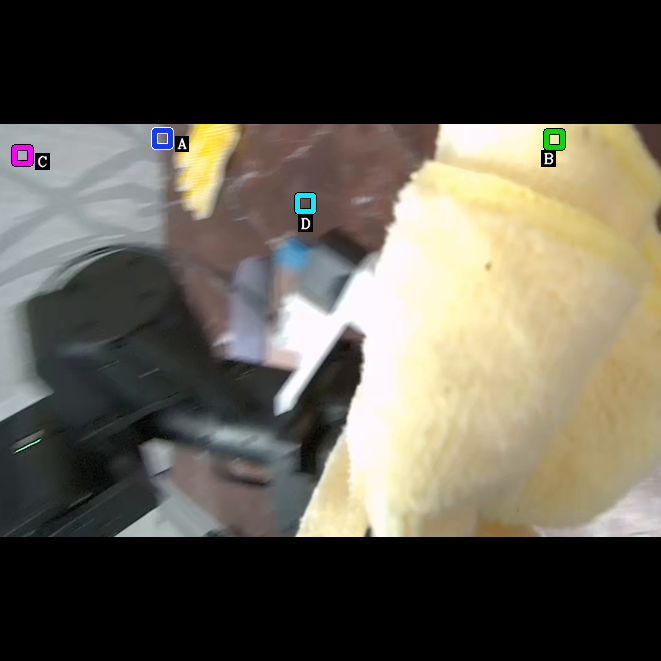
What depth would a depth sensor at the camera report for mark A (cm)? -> 69.0 centimetres.
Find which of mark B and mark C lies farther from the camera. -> Mark C.
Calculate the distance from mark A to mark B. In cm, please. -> 74.8 centimetres.
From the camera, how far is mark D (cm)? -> 40.1 centimetres.
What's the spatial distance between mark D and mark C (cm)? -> 50.7 centimetres.
